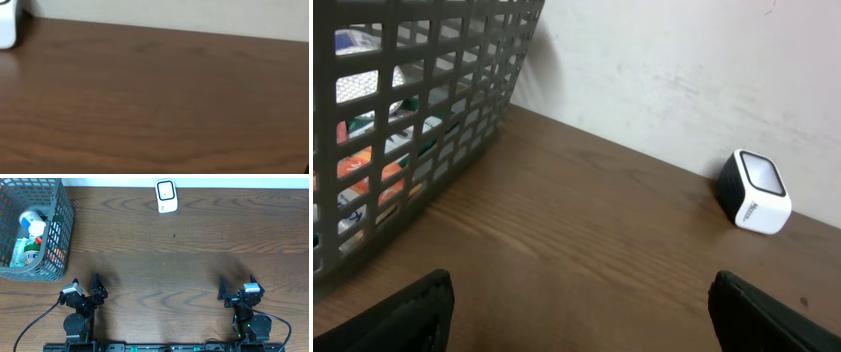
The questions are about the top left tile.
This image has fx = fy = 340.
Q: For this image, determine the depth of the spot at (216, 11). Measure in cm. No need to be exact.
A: 60cm
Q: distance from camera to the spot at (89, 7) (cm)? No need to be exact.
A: 59cm
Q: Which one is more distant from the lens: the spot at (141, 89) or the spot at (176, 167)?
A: The spot at (141, 89)
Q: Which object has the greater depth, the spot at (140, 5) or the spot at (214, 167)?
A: The spot at (140, 5)
